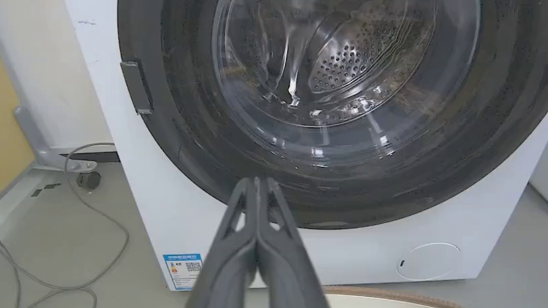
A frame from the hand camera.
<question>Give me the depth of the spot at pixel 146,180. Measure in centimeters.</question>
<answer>The camera is 48 cm from the spot at pixel 146,180.</answer>
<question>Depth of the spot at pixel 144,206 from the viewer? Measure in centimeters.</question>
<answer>I'd estimate 51 cm.</answer>
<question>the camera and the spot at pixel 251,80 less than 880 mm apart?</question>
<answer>Yes.</answer>
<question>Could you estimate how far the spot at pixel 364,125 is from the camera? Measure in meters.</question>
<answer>Estimated at 0.48 m.</answer>
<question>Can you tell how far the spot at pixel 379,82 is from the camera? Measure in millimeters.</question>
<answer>About 454 mm.</answer>
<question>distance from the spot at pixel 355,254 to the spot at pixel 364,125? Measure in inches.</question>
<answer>Roughly 10 in in a straight line.</answer>
